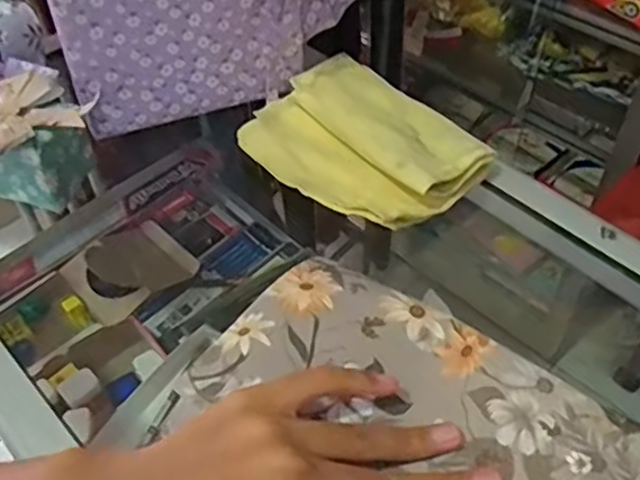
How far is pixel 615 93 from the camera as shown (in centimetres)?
121.7

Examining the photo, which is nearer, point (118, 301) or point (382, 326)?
point (382, 326)

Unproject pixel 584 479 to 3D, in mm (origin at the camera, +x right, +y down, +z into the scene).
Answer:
(105, 95, 266)

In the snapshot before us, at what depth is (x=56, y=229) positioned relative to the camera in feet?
2.406

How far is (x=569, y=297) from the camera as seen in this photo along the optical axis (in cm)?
139.9

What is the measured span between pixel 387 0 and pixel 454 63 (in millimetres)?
494

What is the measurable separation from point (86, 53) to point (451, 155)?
26.6 centimetres

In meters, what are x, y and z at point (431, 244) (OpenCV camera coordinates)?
(0.263, 0.011, 1.580)

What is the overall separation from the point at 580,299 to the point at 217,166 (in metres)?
0.921

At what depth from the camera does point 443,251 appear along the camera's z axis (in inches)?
62.05

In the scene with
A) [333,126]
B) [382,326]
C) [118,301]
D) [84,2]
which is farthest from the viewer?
[118,301]

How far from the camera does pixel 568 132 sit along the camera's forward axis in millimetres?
1447

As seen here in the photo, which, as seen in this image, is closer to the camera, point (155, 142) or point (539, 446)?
point (539, 446)

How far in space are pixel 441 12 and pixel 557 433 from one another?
130.7 centimetres

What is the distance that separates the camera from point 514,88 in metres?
1.562

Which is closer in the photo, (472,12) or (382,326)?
(382,326)

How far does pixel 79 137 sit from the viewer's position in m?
0.474

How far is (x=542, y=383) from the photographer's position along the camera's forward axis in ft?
0.961

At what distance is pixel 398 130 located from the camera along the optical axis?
19.40 inches

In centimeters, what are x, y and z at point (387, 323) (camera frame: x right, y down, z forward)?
(3.1, 3.8, 30.9)

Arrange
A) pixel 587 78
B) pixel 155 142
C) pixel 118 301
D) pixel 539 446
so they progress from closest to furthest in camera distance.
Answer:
1. pixel 539 446
2. pixel 118 301
3. pixel 155 142
4. pixel 587 78

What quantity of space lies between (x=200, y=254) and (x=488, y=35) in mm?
919
